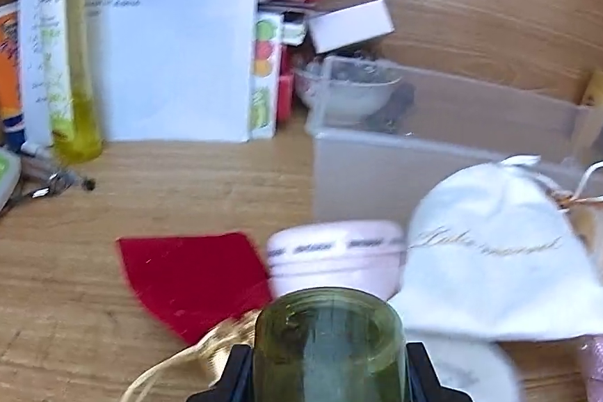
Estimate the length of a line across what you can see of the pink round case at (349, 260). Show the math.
Real size ≈ 5.9 cm
Edge pixels: (266, 260), (403, 260)
Size in the image = 403 - 266 = 137 px
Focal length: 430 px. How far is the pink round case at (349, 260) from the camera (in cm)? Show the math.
Distance from the camera = focal length * real size / size in the image = 430 * 5.9 / 137 = 18.5 cm
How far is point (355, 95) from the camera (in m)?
0.354
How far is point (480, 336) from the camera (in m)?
0.164
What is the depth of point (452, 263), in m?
0.178
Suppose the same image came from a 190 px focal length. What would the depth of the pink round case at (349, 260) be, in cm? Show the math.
Distance from the camera = focal length * real size / size in the image = 190 * 5.9 / 137 = 8.2 cm
